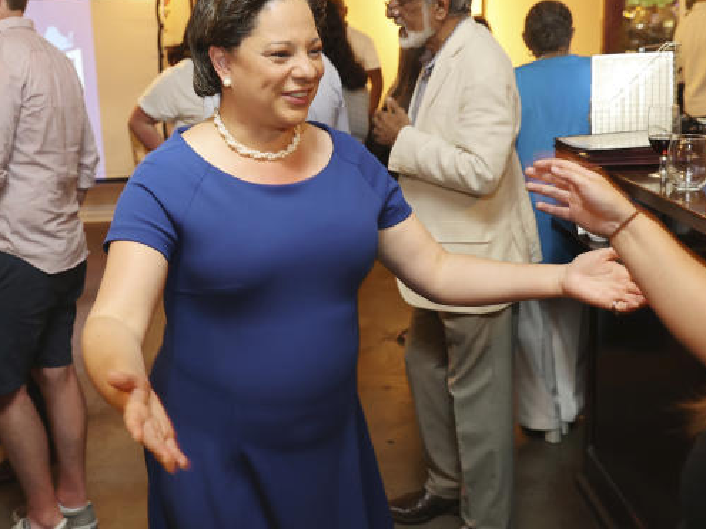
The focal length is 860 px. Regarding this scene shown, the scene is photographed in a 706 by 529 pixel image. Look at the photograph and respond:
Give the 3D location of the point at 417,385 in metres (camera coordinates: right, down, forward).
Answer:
(0.21, 0.40, 2.91)

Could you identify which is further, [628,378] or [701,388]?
[628,378]

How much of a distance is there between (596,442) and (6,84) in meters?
2.35

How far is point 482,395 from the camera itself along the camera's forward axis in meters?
2.73

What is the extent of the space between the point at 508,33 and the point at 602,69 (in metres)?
5.47

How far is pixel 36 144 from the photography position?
8.69 ft

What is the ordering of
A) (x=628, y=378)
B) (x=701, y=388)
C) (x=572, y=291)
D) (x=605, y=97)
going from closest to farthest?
(x=572, y=291) < (x=701, y=388) < (x=628, y=378) < (x=605, y=97)

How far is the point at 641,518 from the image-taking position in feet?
9.08

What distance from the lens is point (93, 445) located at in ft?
12.0

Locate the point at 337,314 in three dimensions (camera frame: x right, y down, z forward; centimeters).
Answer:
(-3, 9, 163)

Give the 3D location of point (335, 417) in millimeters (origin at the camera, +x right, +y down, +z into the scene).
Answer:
(-35, 292, 1687)

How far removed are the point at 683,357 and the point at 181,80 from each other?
2019 millimetres

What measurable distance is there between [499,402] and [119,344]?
1.67m

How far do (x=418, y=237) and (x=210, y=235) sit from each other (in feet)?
1.58

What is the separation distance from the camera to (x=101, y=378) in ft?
4.06

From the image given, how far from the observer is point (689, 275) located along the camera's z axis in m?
1.29

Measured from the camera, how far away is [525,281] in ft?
5.58

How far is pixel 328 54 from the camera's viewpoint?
13.2 feet

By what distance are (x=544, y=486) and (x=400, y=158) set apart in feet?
4.89

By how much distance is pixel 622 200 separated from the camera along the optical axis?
1.41 metres

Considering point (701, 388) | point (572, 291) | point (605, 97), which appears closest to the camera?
point (572, 291)

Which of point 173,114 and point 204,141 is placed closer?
point 204,141

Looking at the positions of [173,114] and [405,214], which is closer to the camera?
[405,214]
